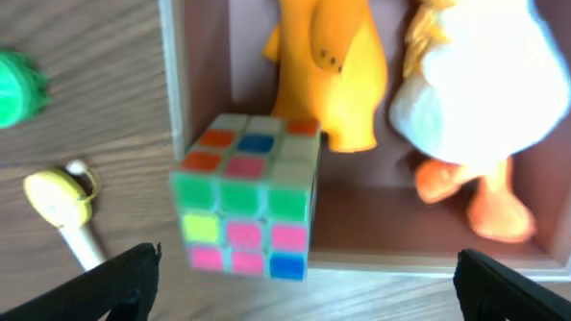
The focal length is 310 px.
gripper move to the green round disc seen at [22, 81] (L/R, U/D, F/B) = Left by 18.4 centimetres, up by 2.4 centimetres and forward by 12.6 centimetres
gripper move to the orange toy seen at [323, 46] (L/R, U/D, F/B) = Right by 0.7 centimetres, up by 5.1 centimetres and forward by 7.8 centimetres
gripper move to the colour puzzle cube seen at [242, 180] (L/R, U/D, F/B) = Left by 2.5 centimetres, up by 0.8 centimetres and forward by 3.2 centimetres
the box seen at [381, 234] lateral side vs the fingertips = Right
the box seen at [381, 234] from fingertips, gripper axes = Right by 4.4 centimetres, down by 5.6 centimetres and forward by 7.5 centimetres
